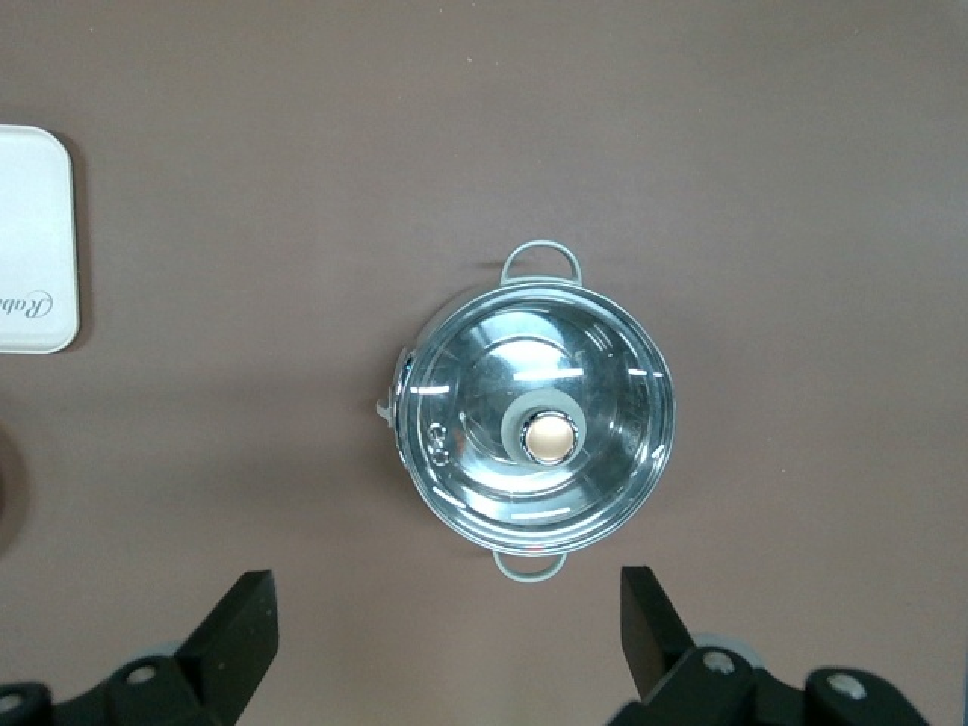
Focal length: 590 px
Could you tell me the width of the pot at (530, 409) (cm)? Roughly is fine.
24

